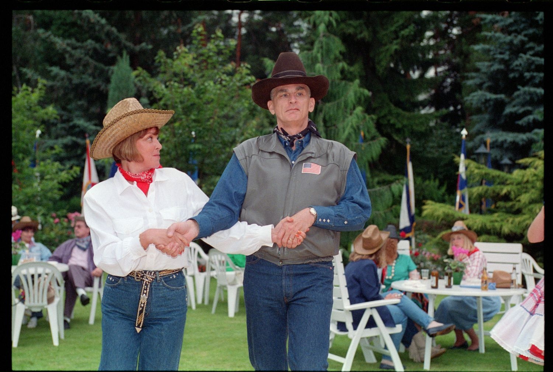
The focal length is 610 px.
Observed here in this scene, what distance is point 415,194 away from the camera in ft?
61.3

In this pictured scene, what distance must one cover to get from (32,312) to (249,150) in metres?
6.67

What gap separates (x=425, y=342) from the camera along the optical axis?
632 cm

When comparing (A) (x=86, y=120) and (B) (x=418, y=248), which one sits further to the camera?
(A) (x=86, y=120)

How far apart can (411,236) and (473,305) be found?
23.0 ft

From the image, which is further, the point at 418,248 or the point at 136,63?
the point at 136,63

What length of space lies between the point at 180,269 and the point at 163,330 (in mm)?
324

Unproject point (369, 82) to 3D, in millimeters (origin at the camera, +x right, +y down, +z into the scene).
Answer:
(2884, -3217, 18828)

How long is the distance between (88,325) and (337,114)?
768 cm

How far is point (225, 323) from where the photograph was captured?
28.6ft

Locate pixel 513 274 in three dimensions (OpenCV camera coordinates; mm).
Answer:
(2664, 987, 6797)

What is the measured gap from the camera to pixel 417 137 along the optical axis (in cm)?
2036

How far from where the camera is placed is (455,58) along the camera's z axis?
73.6ft

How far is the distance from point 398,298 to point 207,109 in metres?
8.23

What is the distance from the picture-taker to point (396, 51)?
61.8 ft

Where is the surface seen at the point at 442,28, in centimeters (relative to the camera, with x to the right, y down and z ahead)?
(601, -569, 2195)

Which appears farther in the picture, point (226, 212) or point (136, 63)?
point (136, 63)

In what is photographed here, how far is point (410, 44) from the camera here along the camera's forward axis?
19203 mm

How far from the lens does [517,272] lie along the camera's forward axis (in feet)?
27.1

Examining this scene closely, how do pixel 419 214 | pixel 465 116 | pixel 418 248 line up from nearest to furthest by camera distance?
pixel 418 248
pixel 419 214
pixel 465 116

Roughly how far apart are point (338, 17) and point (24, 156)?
8619mm

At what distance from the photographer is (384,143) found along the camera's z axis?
48.5 feet

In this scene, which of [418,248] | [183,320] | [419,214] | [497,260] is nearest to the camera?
[183,320]
